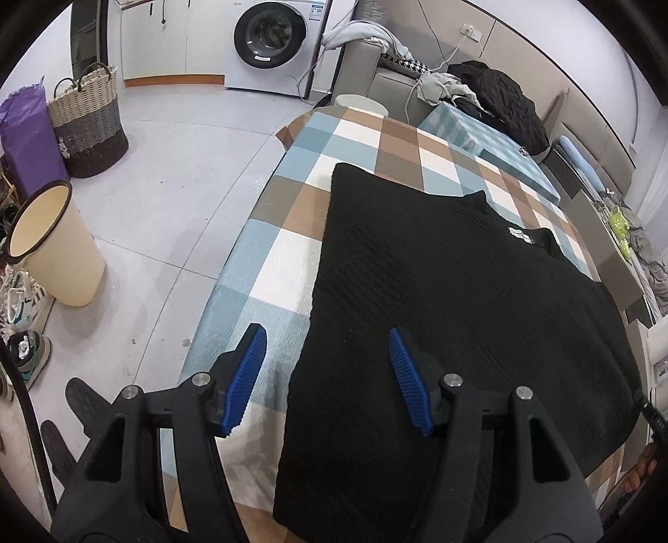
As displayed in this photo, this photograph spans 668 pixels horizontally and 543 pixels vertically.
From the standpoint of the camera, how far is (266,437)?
13.2cm

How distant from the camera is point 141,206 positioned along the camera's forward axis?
906mm

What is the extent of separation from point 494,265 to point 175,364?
2.613 ft

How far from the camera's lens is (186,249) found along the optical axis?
855 millimetres

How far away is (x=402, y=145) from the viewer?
0.396 m

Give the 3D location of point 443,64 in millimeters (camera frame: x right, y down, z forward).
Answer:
(937, -1634, 1462)

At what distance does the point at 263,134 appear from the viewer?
1.373m

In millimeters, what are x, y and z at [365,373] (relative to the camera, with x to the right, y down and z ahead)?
(24, 66, 153)

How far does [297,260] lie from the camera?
0.212m

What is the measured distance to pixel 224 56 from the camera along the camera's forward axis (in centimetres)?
149.5

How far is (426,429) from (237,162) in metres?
1.348

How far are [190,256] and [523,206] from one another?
100.1 centimetres

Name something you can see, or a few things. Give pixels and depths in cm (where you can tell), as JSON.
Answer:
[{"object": "washing machine", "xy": [272, 37]}, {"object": "black knit garment", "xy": [439, 313], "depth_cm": 19.7}, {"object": "small white label", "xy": [520, 233], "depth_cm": 34.4}, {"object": "counter", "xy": [292, 250], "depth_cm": 21.6}]

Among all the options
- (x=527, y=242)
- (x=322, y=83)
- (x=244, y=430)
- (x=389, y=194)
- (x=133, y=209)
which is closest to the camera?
(x=244, y=430)

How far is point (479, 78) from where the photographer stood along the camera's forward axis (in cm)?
123.3

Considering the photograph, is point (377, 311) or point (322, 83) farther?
point (322, 83)

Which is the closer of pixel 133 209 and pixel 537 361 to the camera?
pixel 537 361

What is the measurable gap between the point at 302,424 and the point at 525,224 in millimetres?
498
